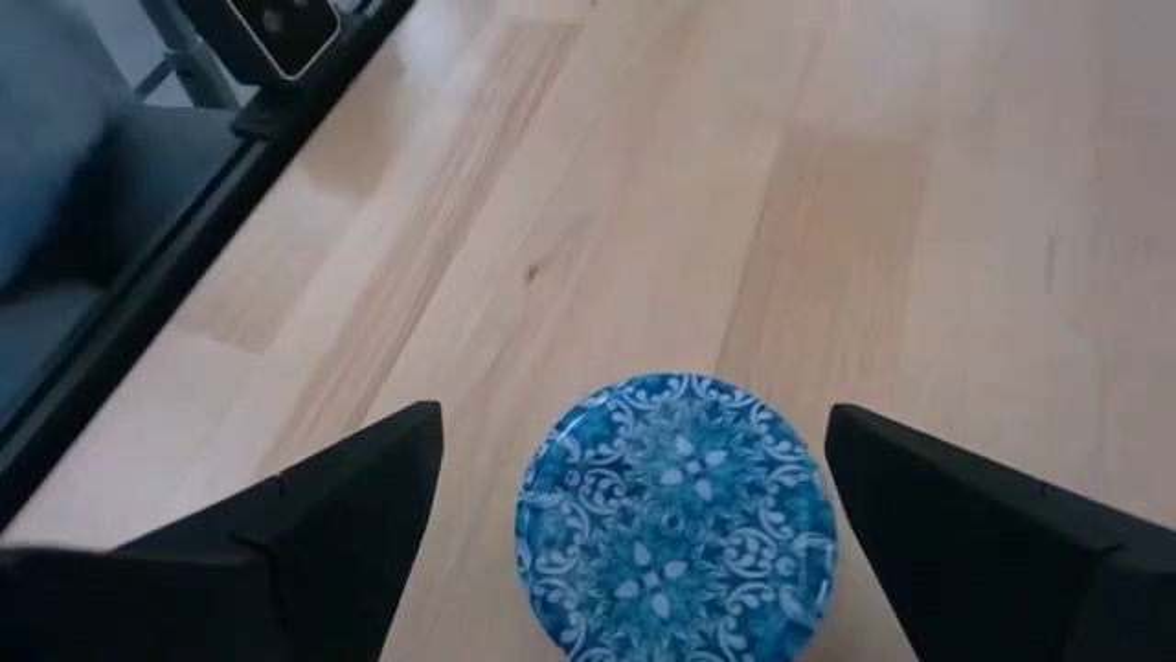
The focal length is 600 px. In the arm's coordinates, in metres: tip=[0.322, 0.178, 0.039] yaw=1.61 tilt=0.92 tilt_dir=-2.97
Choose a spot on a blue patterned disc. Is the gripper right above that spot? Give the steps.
Blue patterned disc: pixel (678, 519)
Where the gripper would land: (647, 448)
Offset right in the picture ≈ 0.005 m
Offset up in the picture ≈ -0.013 m
Picture right, in the arm's axes = (cos(yaw), sin(yaw)) = (cos(1.61), sin(1.61)) = (-0.039, 0.999)
Picture up, in the arm's axes = (-sin(yaw), cos(yaw)) = (-0.999, -0.039)
Move = offset right × picture right + offset up × picture up = 0.005 × (-0.039, 0.999) + (-0.013) × (-0.999, -0.039) = (0.013, 0.006) m
Target = tip + move = (0.322, 0.178) + (0.013, 0.006) = (0.335, 0.184) m
Distance to move = √(0.013² + 0.006²) = 0.014 m
Lined up (within 0.02 m)? 0.014 < 0.02, so yes
